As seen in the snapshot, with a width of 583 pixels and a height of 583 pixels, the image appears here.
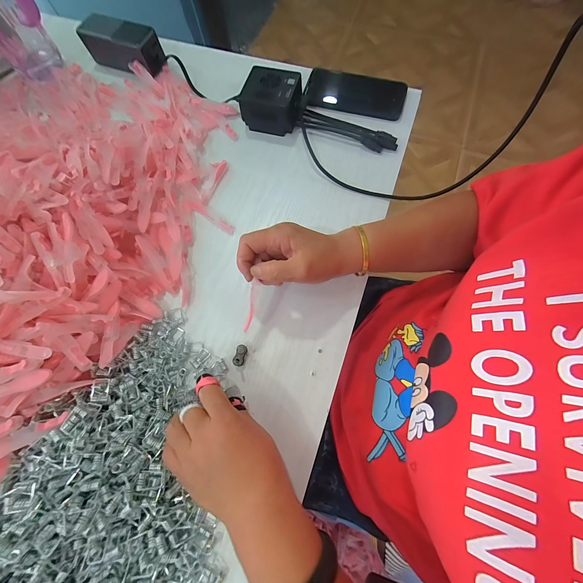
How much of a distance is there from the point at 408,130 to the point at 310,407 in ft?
1.37

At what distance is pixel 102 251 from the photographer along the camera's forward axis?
0.30 m

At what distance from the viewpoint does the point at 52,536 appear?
0.699ft

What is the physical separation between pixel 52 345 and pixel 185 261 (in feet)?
0.51

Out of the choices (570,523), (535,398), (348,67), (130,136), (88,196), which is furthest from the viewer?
(348,67)

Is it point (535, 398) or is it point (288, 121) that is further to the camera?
point (288, 121)

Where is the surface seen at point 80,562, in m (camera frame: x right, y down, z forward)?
(-0.179, 0.230, 0.221)

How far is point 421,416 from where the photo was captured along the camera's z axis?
0.23 meters

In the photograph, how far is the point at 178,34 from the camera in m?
1.25

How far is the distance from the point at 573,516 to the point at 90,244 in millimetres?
447

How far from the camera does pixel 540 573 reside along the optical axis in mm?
134

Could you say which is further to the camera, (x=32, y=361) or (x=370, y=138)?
(x=370, y=138)

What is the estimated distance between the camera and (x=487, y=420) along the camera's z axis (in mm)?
187

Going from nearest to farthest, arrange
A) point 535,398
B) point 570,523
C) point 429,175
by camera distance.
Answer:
point 570,523
point 535,398
point 429,175

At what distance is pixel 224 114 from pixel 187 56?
13.3 centimetres

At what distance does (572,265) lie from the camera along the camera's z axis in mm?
175

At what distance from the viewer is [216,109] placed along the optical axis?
0.41m

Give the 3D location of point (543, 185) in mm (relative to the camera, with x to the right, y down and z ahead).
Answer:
(214, -91, 222)

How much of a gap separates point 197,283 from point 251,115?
26.2cm

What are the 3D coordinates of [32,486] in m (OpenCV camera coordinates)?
(-0.216, 0.163, 0.218)

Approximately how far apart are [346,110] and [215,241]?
0.984 ft

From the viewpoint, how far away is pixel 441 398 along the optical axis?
0.22 m

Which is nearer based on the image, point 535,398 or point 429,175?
point 535,398
